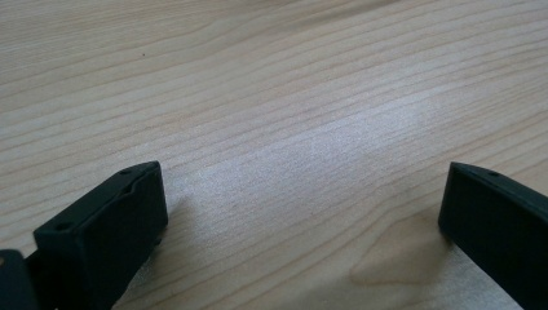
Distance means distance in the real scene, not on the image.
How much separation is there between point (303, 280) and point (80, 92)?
0.393 ft

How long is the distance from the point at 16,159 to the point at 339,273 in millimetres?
127

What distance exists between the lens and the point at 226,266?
0.090 meters

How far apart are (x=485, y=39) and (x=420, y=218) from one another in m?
0.102

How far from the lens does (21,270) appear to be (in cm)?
4.7

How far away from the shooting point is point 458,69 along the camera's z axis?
5.02 inches

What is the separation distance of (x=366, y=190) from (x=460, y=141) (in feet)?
0.149

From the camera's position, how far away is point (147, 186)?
0.075 meters

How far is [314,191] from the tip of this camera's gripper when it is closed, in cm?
1.4

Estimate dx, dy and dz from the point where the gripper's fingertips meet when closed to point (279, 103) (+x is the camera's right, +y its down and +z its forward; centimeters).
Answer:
(-0.7, -2.9, 0.5)

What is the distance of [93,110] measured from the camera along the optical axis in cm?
11.7

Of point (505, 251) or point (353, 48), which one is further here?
point (353, 48)

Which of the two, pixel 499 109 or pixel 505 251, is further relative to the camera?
pixel 499 109

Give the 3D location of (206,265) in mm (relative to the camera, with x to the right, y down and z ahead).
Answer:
(-22, 36, 91)

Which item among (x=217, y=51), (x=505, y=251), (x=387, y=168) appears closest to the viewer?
(x=505, y=251)

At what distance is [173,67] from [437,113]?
0.117 meters

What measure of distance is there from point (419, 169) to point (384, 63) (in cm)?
5.3

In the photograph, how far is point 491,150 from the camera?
109 mm

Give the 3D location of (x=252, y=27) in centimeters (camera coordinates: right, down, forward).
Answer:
(-1.1, -6.4, 13.9)

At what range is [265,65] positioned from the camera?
0.421 ft

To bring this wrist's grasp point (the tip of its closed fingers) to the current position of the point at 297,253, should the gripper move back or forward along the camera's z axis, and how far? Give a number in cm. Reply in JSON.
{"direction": "back", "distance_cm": 2.1}

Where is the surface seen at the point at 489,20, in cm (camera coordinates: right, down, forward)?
(11.0, -6.9, 14.2)

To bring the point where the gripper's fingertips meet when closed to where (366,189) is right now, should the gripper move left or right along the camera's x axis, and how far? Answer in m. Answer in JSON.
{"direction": "right", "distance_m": 0.024}

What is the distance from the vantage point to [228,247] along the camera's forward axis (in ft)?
0.306

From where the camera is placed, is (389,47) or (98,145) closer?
(98,145)

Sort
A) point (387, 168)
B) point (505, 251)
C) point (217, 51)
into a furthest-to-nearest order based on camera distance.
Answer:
point (217, 51)
point (387, 168)
point (505, 251)

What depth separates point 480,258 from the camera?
0.238 ft
